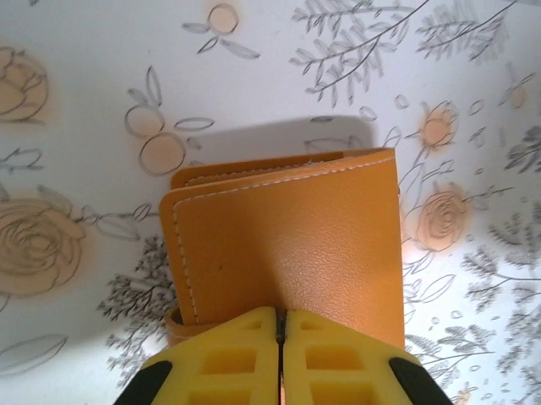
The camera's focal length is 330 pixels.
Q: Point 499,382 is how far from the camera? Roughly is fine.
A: 175 mm
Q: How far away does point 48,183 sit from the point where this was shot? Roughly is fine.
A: 84 mm
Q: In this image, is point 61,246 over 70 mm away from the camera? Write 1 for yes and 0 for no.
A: 1
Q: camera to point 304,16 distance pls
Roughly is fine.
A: 102 mm
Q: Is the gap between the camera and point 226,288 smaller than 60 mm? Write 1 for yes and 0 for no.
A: 0
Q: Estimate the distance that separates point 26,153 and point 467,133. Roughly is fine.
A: 154 mm
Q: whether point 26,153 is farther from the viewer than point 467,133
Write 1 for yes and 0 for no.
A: 0
